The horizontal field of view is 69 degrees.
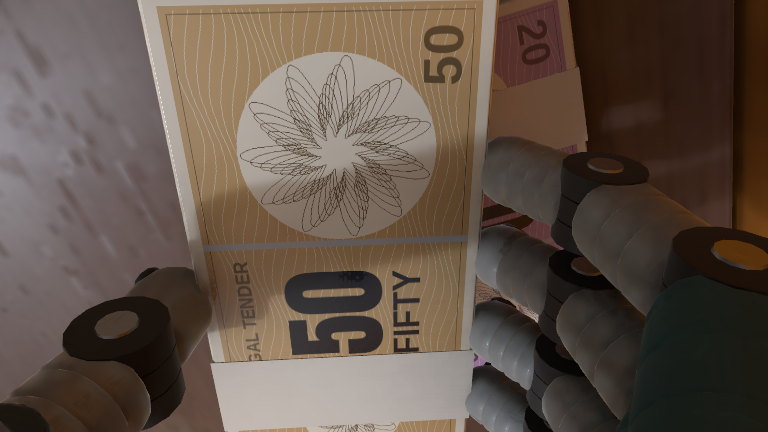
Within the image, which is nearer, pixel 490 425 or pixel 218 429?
pixel 490 425

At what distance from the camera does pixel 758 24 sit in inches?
6.88

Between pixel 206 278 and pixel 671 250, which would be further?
pixel 206 278

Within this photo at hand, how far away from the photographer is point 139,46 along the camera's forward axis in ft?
0.569

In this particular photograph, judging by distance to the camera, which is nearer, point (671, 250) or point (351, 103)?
point (671, 250)

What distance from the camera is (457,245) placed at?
0.131 m

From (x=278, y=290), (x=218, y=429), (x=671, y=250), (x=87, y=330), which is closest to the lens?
(x=671, y=250)

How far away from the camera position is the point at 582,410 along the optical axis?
115 mm

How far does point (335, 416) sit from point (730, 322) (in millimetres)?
114

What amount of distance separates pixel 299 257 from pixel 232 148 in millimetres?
30

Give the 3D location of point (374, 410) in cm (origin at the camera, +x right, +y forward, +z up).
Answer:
(-0.3, 15.5, -5.4)

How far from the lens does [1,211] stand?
0.647 ft

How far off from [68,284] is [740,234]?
0.218 metres

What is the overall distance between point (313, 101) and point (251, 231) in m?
0.034

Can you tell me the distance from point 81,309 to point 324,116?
0.159 meters

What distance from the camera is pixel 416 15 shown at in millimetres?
107

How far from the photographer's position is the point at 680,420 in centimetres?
5.4

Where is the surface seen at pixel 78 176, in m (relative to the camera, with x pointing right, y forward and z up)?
(-0.106, 0.193, 0.014)

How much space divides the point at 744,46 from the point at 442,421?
0.513 feet

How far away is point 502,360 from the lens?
137 millimetres

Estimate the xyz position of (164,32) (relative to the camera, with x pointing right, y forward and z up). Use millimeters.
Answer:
(-42, 105, 35)

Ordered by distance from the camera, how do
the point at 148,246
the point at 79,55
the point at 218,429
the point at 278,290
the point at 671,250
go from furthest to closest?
the point at 218,429 → the point at 148,246 → the point at 79,55 → the point at 278,290 → the point at 671,250

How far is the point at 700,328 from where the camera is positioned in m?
0.065
